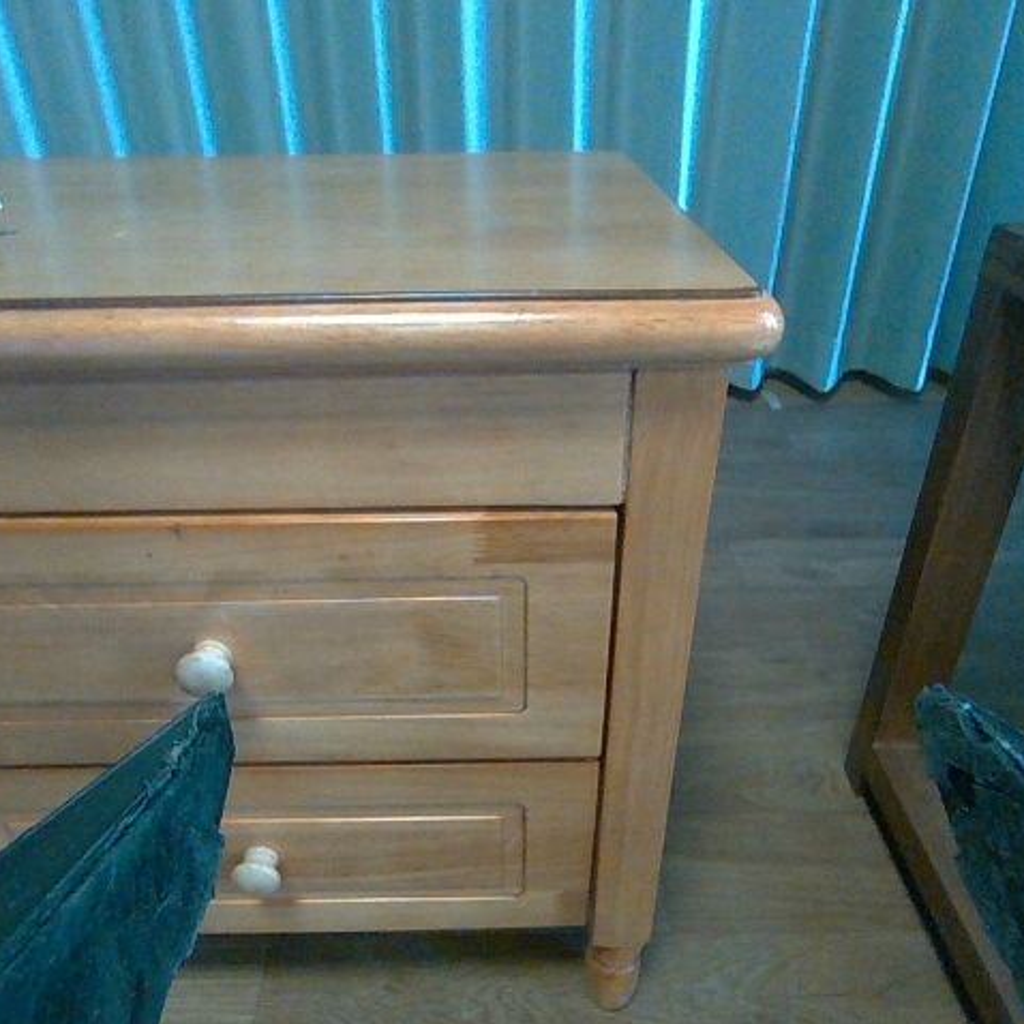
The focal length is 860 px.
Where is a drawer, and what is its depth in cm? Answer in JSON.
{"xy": [412, 845], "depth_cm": 47.6}
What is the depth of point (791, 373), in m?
1.42
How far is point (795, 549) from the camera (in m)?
1.03
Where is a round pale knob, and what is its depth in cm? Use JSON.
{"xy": [206, 669], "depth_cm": 38.7}
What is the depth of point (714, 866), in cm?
66.4
